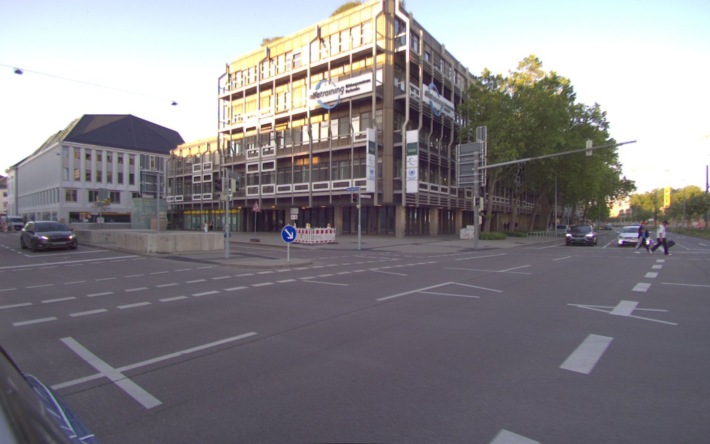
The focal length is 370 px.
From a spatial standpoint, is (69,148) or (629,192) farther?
(629,192)

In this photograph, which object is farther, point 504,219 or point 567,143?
point 504,219

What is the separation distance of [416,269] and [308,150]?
2761 cm

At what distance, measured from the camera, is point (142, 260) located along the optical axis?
554 inches

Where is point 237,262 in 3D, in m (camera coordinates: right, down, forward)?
(-3.90, 1.42, 12.86)

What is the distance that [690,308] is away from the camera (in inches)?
244

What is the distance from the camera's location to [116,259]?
14.3 m

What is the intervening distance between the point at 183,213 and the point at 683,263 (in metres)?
57.5

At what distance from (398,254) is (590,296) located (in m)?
12.4

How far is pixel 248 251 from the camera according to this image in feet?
64.7

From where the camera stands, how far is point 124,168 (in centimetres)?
6234

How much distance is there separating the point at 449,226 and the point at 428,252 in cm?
3178

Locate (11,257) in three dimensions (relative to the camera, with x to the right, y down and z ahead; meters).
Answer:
(-14.45, 1.53, 15.77)

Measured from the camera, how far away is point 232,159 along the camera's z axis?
142 ft

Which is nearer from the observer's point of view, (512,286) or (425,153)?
(512,286)

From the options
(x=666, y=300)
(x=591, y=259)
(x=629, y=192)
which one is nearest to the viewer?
(x=666, y=300)

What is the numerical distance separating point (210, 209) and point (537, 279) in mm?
49451

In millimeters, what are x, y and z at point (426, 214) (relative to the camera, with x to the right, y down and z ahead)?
(9356, -725, 44969)

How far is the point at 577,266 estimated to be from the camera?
13113 mm

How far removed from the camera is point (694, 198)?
57.8 meters

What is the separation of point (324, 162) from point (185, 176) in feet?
94.8

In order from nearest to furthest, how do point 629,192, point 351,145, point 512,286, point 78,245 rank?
point 512,286, point 78,245, point 351,145, point 629,192

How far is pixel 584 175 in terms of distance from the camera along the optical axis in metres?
39.2
